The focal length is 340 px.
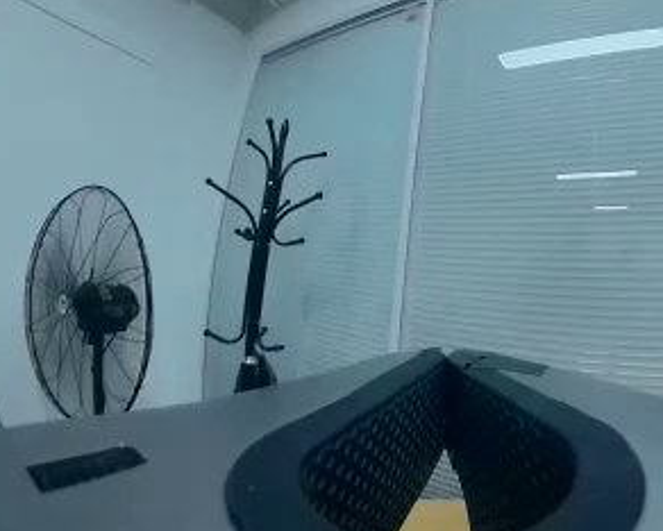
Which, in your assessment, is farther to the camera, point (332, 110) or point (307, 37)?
point (307, 37)

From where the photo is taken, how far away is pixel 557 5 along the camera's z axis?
0.662 meters

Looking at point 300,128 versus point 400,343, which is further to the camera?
point 300,128

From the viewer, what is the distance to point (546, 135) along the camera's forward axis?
71.0 cm

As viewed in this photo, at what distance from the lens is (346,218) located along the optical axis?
46.00 inches

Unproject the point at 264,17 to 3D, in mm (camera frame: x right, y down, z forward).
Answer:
(-487, -1395, 1736)

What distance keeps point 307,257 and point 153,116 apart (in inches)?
40.69

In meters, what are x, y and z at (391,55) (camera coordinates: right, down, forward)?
(0.181, -0.756, 1.084)

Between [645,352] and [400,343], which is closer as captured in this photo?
[645,352]

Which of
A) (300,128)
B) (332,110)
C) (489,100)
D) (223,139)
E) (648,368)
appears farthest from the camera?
(223,139)

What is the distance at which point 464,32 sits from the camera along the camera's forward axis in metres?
0.888

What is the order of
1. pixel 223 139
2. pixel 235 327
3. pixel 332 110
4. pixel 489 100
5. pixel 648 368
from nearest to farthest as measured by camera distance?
1. pixel 648 368
2. pixel 489 100
3. pixel 332 110
4. pixel 235 327
5. pixel 223 139

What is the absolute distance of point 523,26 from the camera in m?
0.744

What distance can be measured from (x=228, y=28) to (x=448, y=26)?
140.1cm

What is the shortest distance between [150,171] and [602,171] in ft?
5.792

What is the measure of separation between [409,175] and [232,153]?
1091 millimetres

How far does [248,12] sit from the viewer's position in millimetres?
1805

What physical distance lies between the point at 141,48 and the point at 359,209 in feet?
4.471

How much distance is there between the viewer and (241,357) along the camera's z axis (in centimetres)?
154.5

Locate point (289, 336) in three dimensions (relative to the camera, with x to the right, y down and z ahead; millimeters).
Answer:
(-155, 260, 1327)

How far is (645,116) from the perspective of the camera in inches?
20.57

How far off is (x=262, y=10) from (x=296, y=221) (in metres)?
1.434

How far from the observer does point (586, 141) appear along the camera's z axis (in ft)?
2.081
